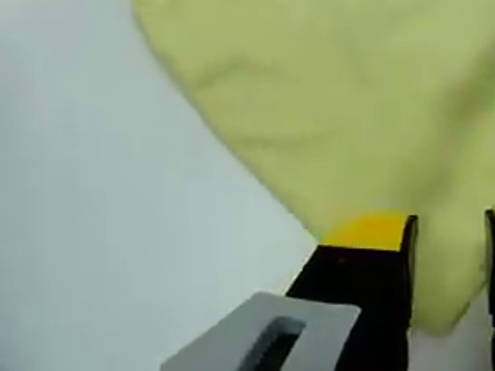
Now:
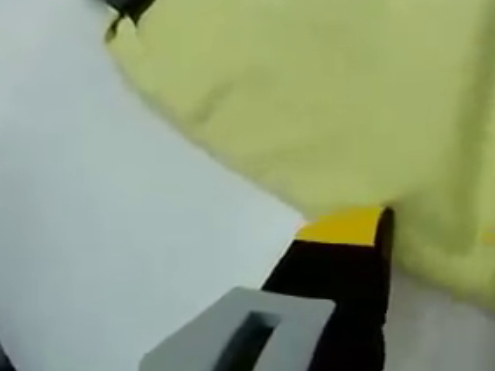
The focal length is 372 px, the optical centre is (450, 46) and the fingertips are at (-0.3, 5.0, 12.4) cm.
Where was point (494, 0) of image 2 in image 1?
[493, 53]
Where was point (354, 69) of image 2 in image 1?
[356, 83]
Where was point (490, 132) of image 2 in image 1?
[464, 164]
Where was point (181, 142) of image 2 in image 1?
[179, 103]
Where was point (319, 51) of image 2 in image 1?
[329, 59]
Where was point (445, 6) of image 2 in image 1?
[450, 47]
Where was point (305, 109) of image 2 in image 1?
[304, 107]
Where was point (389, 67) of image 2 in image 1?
[387, 89]
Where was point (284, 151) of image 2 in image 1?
[275, 140]
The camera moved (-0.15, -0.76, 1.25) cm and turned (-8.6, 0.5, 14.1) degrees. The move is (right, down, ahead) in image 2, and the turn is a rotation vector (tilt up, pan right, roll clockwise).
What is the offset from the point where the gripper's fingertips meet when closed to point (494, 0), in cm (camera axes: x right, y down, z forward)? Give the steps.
In image 1: (493, 53)
Lens distortion: small
With the camera's turn undone = (493, 53) rotated by (8.6, -0.5, -14.1) degrees = (484, -13)
Parallax in y = -13 - 0 = -13 px
Pixels from centre = -13 - 46 = -59 px
Depth = (focal length * move down - pixels from centre * move ahead) / parallax = (372 * (-0.76) - (-59) * 1.25) / (-13) = (-282.72 - (-73.75)) / (-13) = -208.97 / (-13) = 16.1 cm
Right of the camera = (x - centre x) * depth / focal length = (494 - 450) * 16.1 / 372 = 1.9 cm
Down from the camera = (y - centre y) * depth / focal length = (0 - 46) * 16.1 / 372 = -2.0 cm
Offset = (right, down, depth) - fingertips = (1.9, -2.0, 16.1) - (-0.3, 5.0, 12.4) = (2.2, -7.0, 3.7) cm
Would the fingertips close on that exact spot? no
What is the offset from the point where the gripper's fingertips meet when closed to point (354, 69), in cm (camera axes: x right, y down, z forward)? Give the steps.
In image 1: (356, 83)
Lens distortion: small
With the camera's turn undone = (356, 83) rotated by (8.6, -0.5, -14.1) degrees = (358, 50)
Parallax in y = 50 - 69 = -19 px
Pixels from centre = 50 - 46 = 4 px
Depth = (focal length * move down - pixels from centre * move ahead) / parallax = (372 * (-0.76) - 4 * 1.25) / (-19) = (-282.72 - 5) / (-19) = -287.72 / (-19) = 15.1 cm
Right of the camera ≈ -4.1 cm
Down from the camera ≈ 1.0 cm
Offset = (right, down, depth) - fingertips = (-4.1, 1.0, 15.1) - (-0.3, 5.0, 12.4) = (-3.8, -4.0, 2.7) cm
Would the fingertips close on that exact spot? no
